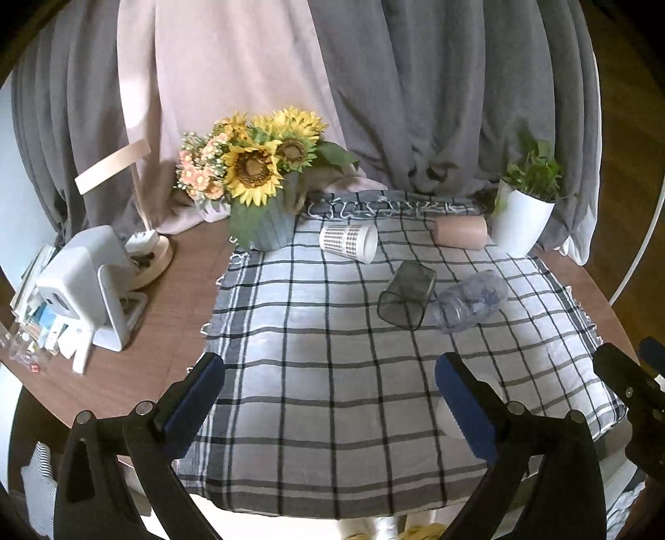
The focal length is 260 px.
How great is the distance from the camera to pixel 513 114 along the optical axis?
368 millimetres

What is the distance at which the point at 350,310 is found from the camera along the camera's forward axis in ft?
1.26

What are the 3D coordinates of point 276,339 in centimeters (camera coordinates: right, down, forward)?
(-7.5, 8.1, 34.9)

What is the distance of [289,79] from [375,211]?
1.182 ft

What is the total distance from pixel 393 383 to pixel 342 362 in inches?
2.86

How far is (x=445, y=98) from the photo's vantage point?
402 mm

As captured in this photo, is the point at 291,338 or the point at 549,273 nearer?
the point at 291,338

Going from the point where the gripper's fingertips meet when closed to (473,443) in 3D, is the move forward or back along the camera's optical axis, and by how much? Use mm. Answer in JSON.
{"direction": "back", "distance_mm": 67}

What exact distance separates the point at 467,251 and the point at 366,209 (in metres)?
0.25

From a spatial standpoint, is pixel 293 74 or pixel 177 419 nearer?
pixel 177 419

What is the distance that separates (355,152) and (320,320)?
44.5 centimetres

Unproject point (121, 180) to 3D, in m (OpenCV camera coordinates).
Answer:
(-0.624, -0.306, 0.530)

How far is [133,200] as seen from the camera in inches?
22.64

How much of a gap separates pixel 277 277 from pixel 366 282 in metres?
0.16

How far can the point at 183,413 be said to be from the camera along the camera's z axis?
67 mm

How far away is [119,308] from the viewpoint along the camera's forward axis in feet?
1.02

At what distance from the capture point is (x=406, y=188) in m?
0.59

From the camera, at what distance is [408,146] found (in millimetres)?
494

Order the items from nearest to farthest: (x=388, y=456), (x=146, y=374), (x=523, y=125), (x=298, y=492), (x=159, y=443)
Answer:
(x=159, y=443) < (x=298, y=492) < (x=388, y=456) < (x=146, y=374) < (x=523, y=125)

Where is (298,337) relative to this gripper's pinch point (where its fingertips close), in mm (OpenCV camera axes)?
(-43, 43, 220)

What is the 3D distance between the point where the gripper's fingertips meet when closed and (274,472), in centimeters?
20.2

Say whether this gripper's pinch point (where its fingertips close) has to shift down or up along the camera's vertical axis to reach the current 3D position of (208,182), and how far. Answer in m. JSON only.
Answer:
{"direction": "up", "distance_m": 0.172}

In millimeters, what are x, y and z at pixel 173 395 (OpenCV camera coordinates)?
(-54, 39, 70)

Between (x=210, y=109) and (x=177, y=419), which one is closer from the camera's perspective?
(x=177, y=419)

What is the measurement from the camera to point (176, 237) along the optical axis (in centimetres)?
58.9

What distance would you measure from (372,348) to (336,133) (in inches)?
19.29

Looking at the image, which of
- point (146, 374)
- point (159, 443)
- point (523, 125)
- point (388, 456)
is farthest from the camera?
point (523, 125)
